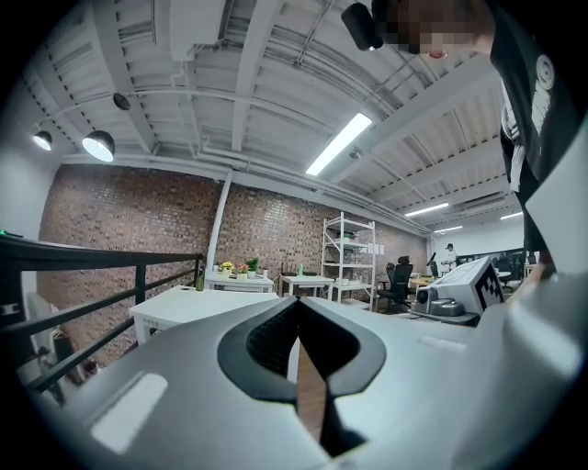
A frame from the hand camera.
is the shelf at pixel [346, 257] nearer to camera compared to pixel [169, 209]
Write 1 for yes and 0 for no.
0
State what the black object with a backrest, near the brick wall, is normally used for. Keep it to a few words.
sitting at a desk
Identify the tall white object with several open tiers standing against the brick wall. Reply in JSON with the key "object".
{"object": "shelving unit"}
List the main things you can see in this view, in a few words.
gripper, tables, shelving unit, office chair, potted plants, railing, ceiling lights, person
